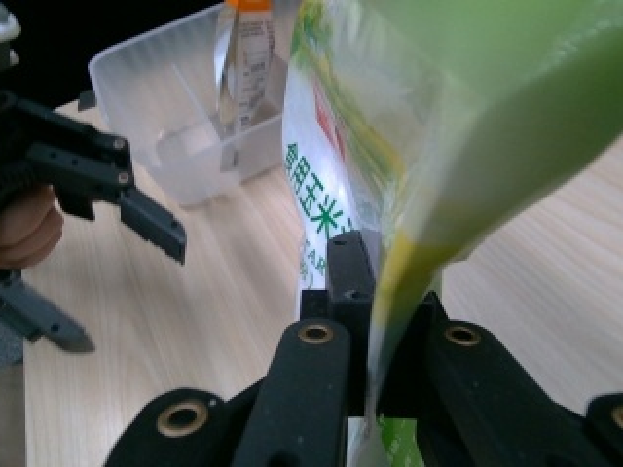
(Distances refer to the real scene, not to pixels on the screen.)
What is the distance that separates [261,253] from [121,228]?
0.133 metres

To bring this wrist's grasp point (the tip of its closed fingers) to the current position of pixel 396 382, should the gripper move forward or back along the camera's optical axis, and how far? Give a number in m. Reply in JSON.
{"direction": "back", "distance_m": 0.034}

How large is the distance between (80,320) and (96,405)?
71 millimetres

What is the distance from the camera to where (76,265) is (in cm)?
33.9

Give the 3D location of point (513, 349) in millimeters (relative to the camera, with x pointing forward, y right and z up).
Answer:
(227, 110, -63)

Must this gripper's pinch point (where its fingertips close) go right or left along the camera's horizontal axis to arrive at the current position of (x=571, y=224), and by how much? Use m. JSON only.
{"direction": "right", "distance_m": 0.158}

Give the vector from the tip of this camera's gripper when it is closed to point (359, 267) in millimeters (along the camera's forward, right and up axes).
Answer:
(-24, -1, -1)

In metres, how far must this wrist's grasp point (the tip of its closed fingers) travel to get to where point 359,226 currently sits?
0.009

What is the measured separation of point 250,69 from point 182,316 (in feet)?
0.646

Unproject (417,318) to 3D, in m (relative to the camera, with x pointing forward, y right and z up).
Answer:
(0.076, 0.019, -0.015)

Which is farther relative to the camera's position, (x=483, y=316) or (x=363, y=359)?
(x=483, y=316)

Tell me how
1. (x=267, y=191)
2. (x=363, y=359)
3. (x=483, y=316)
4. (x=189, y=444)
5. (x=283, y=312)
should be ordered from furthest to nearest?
(x=267, y=191), (x=283, y=312), (x=483, y=316), (x=363, y=359), (x=189, y=444)

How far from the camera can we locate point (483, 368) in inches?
2.40

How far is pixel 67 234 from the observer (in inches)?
14.43

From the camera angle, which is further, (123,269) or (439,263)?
(123,269)

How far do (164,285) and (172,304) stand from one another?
2.0 centimetres

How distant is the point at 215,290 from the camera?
0.295 metres

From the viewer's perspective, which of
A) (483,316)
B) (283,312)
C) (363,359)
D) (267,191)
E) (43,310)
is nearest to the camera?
(363,359)

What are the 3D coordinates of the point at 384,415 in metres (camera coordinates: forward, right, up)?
(0.080, 0.014, -0.035)

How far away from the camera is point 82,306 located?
309 millimetres

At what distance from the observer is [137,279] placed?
31.6 centimetres

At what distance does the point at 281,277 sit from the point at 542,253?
0.554 feet

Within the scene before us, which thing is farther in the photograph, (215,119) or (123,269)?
(215,119)

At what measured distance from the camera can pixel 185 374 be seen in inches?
10.14

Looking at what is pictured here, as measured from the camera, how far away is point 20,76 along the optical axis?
0.840 m

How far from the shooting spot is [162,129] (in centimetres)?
42.9
